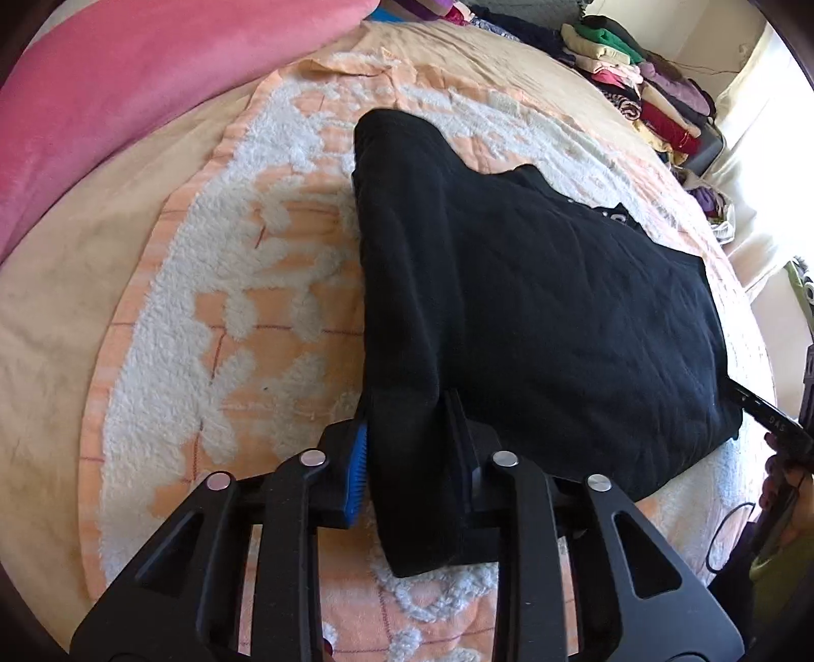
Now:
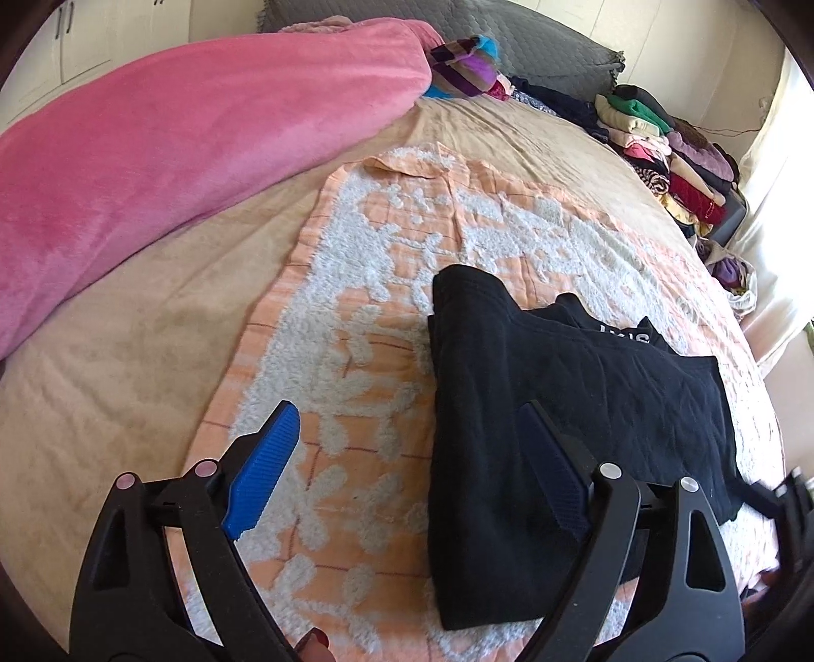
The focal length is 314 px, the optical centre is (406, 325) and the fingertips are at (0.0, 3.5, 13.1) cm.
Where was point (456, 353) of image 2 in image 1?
[376, 193]
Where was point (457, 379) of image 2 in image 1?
[379, 221]
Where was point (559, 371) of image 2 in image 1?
[519, 228]
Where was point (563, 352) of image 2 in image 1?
[523, 209]
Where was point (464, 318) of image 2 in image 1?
[387, 158]
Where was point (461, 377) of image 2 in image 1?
[384, 219]
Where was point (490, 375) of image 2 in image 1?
[424, 217]
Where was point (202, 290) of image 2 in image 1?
[122, 200]
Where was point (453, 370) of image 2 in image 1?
[373, 211]
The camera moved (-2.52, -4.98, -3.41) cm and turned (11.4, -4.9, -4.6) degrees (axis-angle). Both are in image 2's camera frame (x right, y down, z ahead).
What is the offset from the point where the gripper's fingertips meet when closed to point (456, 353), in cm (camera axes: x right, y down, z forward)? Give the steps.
In image 1: (376, 193)
Lens distortion: small
With the camera's turn undone = (376, 193) rotated by (-11.4, 4.9, 4.6) degrees = (412, 261)
Shift in y = 261 - 353 = -92 px
Pixels from centre = 261 - 325 = -64 px
Depth = (focal length × move down - pixels from centre × move ahead) / shift = (314 × (-4.98) - (-64) × (-3.41)) / (-92) = (-1563.72 - 218.24) / (-92) = -1781.96 / (-92) = 19.4 cm
Right of the camera = (x - centre x) × depth / focal length = (456 - 406) × 19.4 / 314 = 3.1 cm
Down from the camera = (y - centre y) × depth / focal length = (353 - 325) × 19.4 / 314 = 1.7 cm
Offset = (right, down, depth) - fingertips = (3.1, 1.7, 19.4) - (0.0, 3.5, 13.1) = (3.1, -1.8, 6.3) cm
Would closing now pinch that exact spot? no
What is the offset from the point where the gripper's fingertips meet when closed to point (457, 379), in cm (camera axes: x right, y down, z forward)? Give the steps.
In image 1: (379, 221)
Lens distortion: small
With the camera's turn undone = (379, 221) rotated by (-11.4, 4.9, 4.6) degrees = (412, 286)
Shift in y = 286 - 379 = -93 px
Pixels from centre = 286 - 325 = -39 px
Depth = (focal length × move down - pixels from centre × move ahead) / shift = (314 × (-4.98) - (-39) × (-3.41)) / (-93) = (-1563.72 - 132.99) / (-93) = -1696.71 / (-93) = 18.2 cm
Right of the camera = (x - centre x) × depth / focal length = (457 - 406) × 18.2 / 314 = 3.0 cm
Down from the camera = (y - centre y) × depth / focal length = (379 - 325) × 18.2 / 314 = 3.1 cm
Offset = (right, down, depth) - fingertips = (3.0, 3.1, 18.2) - (0.0, 3.5, 13.1) = (3.0, -0.4, 5.1) cm
Would closing now pinch that exact spot? no
